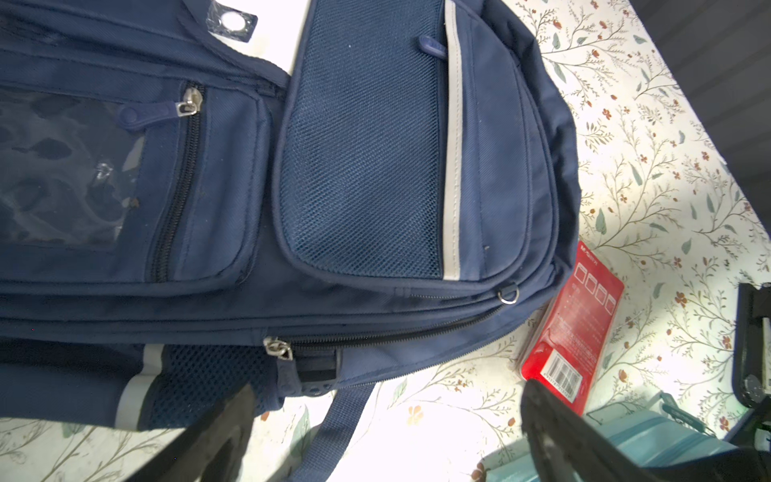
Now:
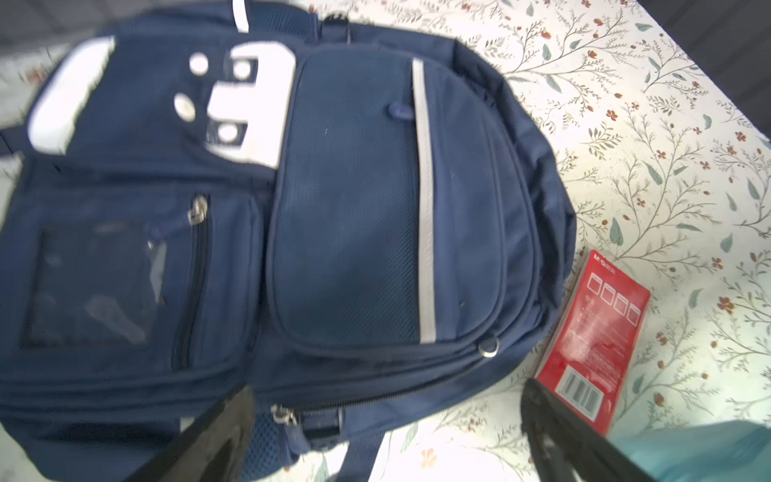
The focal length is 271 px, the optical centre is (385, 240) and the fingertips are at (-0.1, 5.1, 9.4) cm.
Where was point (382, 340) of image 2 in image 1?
[401, 273]
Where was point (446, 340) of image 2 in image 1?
[470, 280]
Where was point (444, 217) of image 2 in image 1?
[472, 158]
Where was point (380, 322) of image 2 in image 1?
[400, 255]
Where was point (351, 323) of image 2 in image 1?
[368, 252]
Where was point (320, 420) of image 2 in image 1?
[316, 361]
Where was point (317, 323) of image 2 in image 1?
[329, 246]
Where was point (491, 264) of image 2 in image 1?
[517, 211]
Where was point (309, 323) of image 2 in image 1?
[319, 245]
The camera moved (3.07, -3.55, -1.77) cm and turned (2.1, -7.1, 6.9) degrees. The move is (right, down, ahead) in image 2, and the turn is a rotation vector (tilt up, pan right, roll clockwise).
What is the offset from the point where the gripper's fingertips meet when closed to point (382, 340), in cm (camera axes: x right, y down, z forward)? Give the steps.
In image 1: (401, 273)
Lens distortion: small, but non-square pixels can throw off triangulation
Depth ≈ 15.9 cm
Right of the camera ≈ -0.2 cm
Down from the camera ≈ 5.5 cm
From the fingertips = (right, down, depth) − fingertips = (-0.2, 5.5, 15.9) − (-0.1, 5.1, 9.4) = (-0.1, 0.4, 6.5) cm
Between the fingers? no
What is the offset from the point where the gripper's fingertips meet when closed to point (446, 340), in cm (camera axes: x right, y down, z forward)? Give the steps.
In image 1: (470, 280)
Lens distortion: small
With the camera's turn undone = (470, 280) rotated by (-2.1, 7.1, -6.9) degrees = (514, 279)
Shift in x = 514 − 446 = 68 px
Pixels from centre = 514 − 385 = 129 px
Depth = (focal length × move right − pixels from centre × move ahead) / shift = (271 × 3.07 − 129 × (-1.77)) / 68 = (831.97 − (-228.33)) / 68 = 1060.3 / 68 = 15.6 cm
Right of the camera ≈ 3.5 cm
Down from the camera ≈ 5.4 cm
From the fingertips = (right, down, depth) − fingertips = (3.5, 5.4, 15.6) − (-0.1, 5.1, 9.4) = (3.6, 0.3, 6.2) cm
Between the fingers? no
